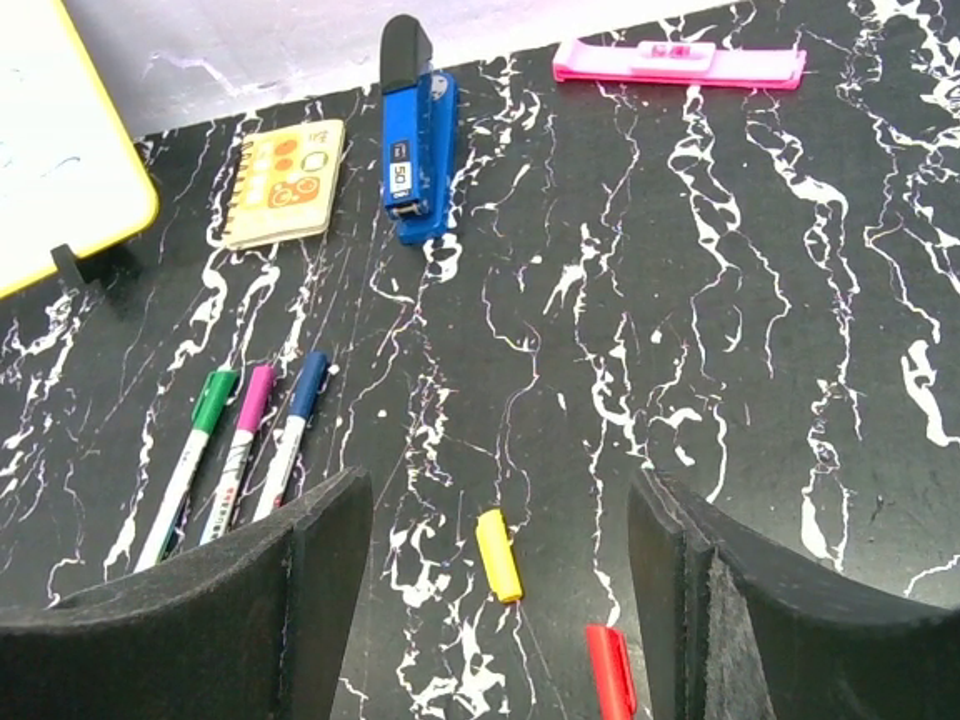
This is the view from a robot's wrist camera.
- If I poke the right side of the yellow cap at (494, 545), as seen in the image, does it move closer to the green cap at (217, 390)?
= yes
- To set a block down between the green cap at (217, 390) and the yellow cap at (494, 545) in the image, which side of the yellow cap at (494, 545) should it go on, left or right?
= left
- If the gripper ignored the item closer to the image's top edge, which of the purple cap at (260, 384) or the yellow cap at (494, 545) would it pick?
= the yellow cap
